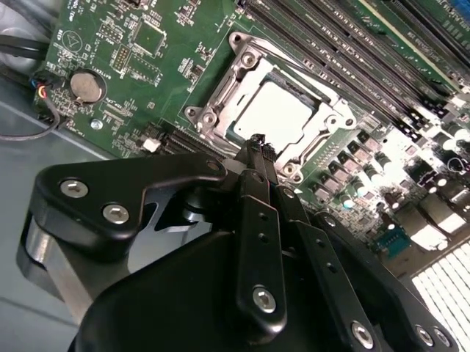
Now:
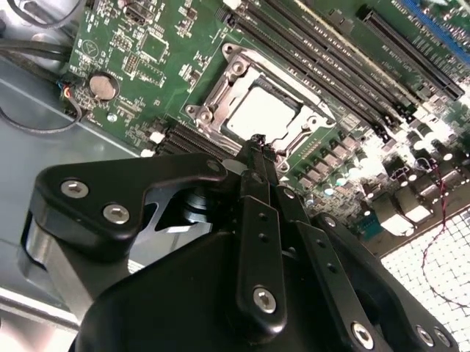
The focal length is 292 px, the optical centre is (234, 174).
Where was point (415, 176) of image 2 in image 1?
[444, 180]
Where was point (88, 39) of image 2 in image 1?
[70, 30]
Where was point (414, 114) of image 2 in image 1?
[446, 107]
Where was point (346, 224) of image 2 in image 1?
[365, 242]
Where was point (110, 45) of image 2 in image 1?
[97, 37]
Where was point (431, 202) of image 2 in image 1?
[462, 209]
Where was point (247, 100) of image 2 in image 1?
[257, 98]
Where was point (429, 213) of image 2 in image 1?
[464, 221]
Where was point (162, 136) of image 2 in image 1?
[157, 143]
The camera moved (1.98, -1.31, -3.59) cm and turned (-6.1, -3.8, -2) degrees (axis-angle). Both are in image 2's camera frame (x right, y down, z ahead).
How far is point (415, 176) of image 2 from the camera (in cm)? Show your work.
Match in image 1: (444, 180)
Lens distortion: small
With the camera's turn undone = (444, 180) rotated by (6.1, 3.8, 2) degrees = (476, 156)
Parallax in x = 476 - 415 = 61 px
Pixels from centre = 476 - 234 = 242 px
Depth = (focal length * move right - pixels from centre * move ahead) / parallax = (292 * 1.98 - 242 * (-3.59)) / 61 = (578.16 - (-868.78)) / 61 = 1446.94 / 61 = 23.7 cm
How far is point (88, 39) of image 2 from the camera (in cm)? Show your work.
Match in image 1: (70, 30)
Lens distortion: small
With the camera's turn undone = (70, 30) rotated by (6.1, 3.8, 2) degrees = (91, -11)
Parallax in y = -11 - 39 = -50 px
Pixels from centre = -11 - 174 = -185 px
Depth = (focal length * move down - pixels from centre * move ahead) / parallax = (292 * (-1.31) - (-185) * (-3.59)) / (-50) = (-382.52 - 664.15) / (-50) = -1046.67 / (-50) = 20.9 cm
